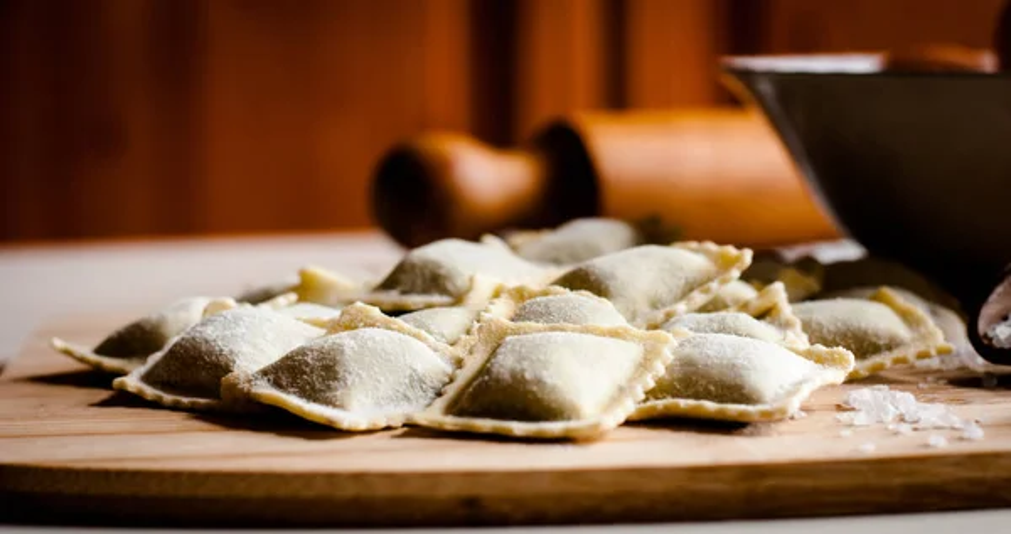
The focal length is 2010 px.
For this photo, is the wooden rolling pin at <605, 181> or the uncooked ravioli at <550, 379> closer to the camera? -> the uncooked ravioli
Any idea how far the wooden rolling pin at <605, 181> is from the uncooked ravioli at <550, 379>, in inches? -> around 11.3 inches
